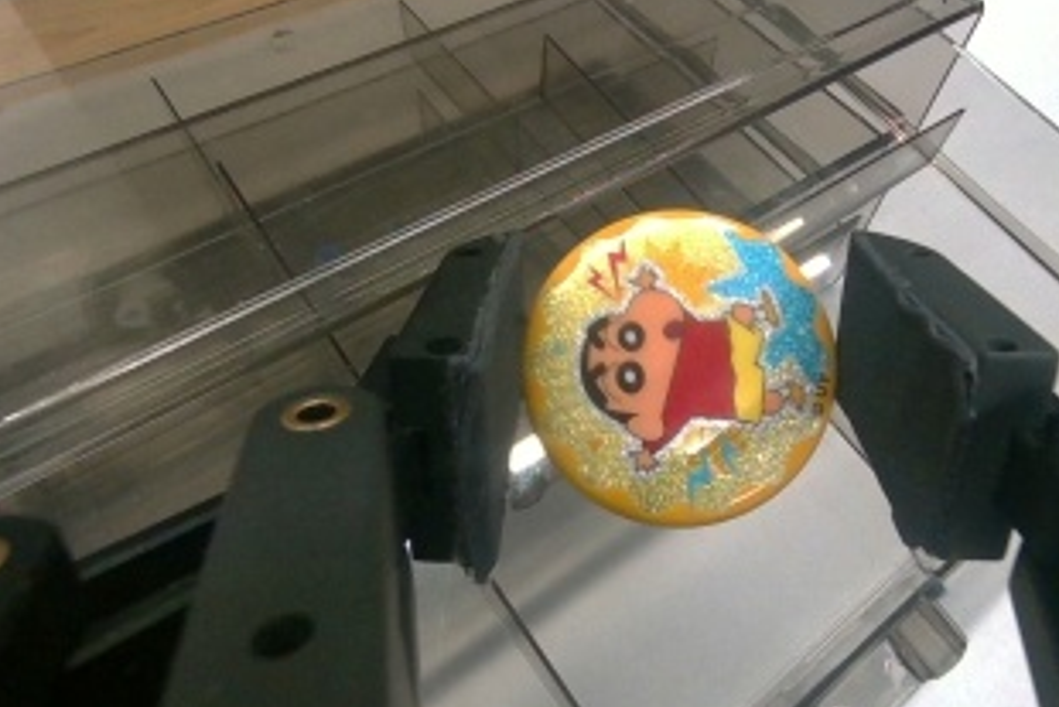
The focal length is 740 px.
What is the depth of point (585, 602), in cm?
18.7
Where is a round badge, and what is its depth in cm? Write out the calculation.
Pixel: (678, 343)
Opposite edges: (527, 368), (831, 368)
Size in pixels = 831 - 527 = 304 px
Actual size ≈ 4.4 cm
Distance = focal length * actual size / size in pixels = 740 * 4.4 / 304 = 10.7 cm
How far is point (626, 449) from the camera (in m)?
0.102
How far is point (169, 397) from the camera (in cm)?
10.1
